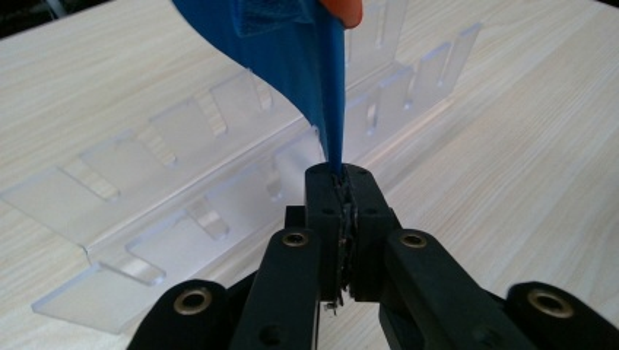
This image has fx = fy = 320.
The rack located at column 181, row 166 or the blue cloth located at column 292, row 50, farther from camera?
The rack
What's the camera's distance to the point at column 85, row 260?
0.200 meters
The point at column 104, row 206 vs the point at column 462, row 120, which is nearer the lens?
The point at column 104, row 206
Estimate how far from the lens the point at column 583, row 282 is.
0.185 meters
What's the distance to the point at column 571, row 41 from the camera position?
0.319 meters
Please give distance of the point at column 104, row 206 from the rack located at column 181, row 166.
0.050 meters
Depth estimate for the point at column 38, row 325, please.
0.180 meters
